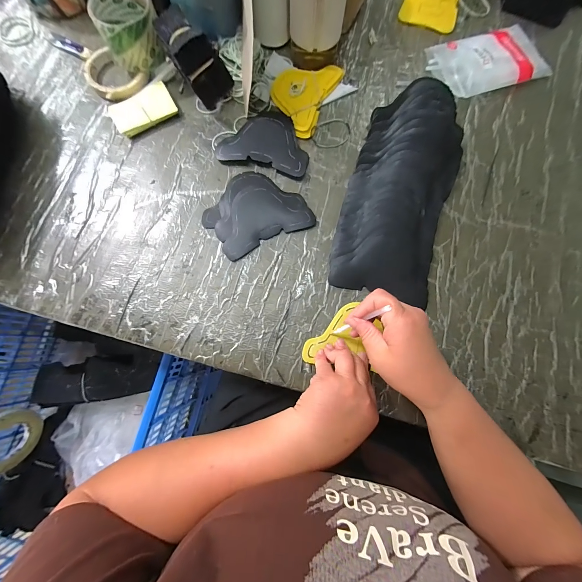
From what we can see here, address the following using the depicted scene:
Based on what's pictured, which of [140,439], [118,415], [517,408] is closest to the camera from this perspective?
[517,408]

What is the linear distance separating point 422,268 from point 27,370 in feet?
2.966

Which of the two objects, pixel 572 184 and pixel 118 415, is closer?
pixel 572 184

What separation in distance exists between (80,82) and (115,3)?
126mm

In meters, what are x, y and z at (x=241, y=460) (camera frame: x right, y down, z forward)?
(-0.046, 0.158, 0.254)

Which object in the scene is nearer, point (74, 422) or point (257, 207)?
point (257, 207)

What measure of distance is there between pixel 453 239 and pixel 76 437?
37.86 inches

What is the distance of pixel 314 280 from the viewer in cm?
37.0

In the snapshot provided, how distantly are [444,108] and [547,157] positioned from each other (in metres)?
0.190

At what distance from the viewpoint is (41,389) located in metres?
0.632

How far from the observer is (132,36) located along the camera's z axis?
37.6 centimetres

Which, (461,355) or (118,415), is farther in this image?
(118,415)

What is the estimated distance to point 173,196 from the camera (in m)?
0.396

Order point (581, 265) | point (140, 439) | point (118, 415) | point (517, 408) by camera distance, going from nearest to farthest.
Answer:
point (517, 408), point (581, 265), point (140, 439), point (118, 415)

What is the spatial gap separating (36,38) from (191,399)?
813 mm

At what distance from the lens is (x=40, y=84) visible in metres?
0.435

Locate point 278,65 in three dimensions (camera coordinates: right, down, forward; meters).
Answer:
(-0.020, -0.369, 0.432)

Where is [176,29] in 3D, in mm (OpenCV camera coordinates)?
(-153, -354, 359)

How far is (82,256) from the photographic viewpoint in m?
0.374

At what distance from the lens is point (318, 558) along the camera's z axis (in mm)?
182

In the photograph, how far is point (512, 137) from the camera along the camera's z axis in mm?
413

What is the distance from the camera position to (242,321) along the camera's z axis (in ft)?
1.167

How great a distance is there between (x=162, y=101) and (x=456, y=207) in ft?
1.550
